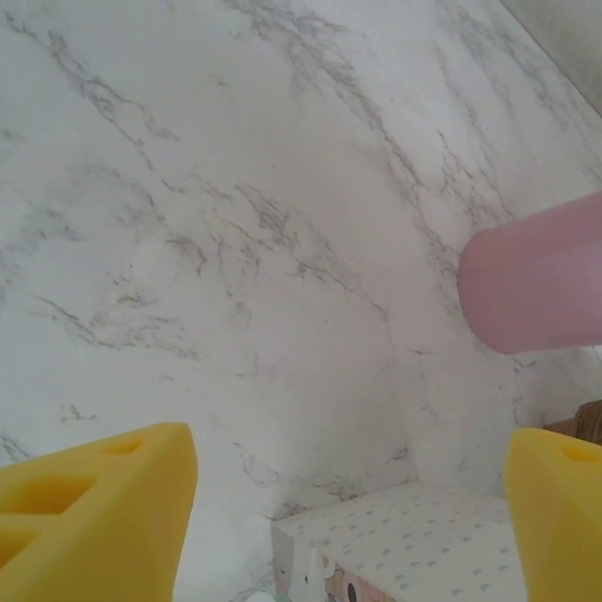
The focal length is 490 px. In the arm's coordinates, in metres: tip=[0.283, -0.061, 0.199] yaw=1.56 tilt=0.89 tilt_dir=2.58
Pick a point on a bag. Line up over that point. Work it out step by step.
Bag: pixel (409, 537)
Going straight down, the gripper lands at: (153, 420)
Offset right in the picture ~ 0.099 m
Offset up in the picture ~ -0.049 m
Picture right, in the arm's axes = (cos(yaw), sin(yaw)) = (cos(1.56), sin(1.56)) = (0.011, 1.000)
Picture up, in the arm's axes = (-sin(yaw), cos(yaw)) = (-1.000, 0.011)
Move = offset right * picture right + offset up * picture up = 0.099 * (0.011, 1.000) + (-0.049) * (-1.000, 0.011) = (0.050, 0.098) m
New position = tip + move = (0.283, -0.061) + (0.050, 0.098) = (0.333, 0.037) m
Length of the move = sqrt(0.050**2 + 0.098**2) = 0.110 m
Lined up before the move (within 0.02 m)? 0.110 >= 0.02, so no
